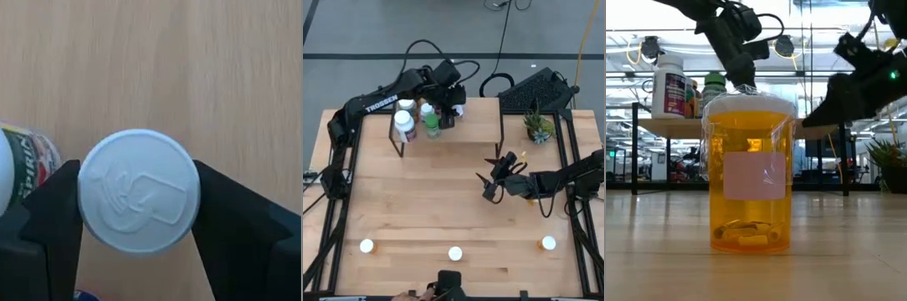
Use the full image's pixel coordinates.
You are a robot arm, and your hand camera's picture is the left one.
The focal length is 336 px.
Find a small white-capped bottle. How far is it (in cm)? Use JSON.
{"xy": [137, 192], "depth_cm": 9.0}
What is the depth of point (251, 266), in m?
0.066
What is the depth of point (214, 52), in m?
0.166
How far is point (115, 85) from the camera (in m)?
0.172
